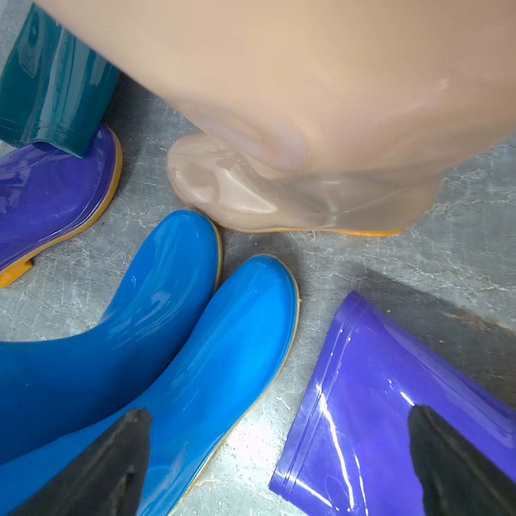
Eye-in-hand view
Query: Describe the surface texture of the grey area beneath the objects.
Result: It is mottled grey with scuffs and fine scratches.
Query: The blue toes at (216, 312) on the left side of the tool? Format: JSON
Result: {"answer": true}
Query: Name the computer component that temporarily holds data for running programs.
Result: RAM (random-access memory)
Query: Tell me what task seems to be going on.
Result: Picking up or sorting rubber boots
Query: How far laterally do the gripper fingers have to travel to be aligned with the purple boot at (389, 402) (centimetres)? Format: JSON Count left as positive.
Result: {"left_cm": -7.6}
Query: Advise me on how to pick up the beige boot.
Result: Grip it gently but firmly by the upper part, since its glossy surface may be slippery.
